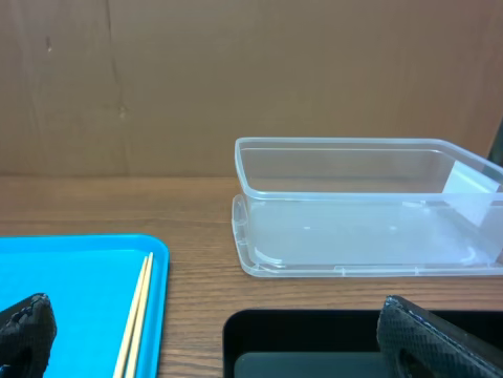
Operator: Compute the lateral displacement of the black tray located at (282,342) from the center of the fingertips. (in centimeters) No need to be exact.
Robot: right by 6 centimeters
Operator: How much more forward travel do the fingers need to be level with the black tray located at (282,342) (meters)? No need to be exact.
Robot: 0.14 meters
